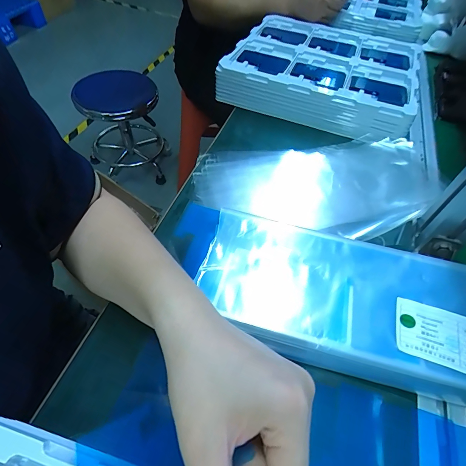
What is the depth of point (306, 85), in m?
0.54
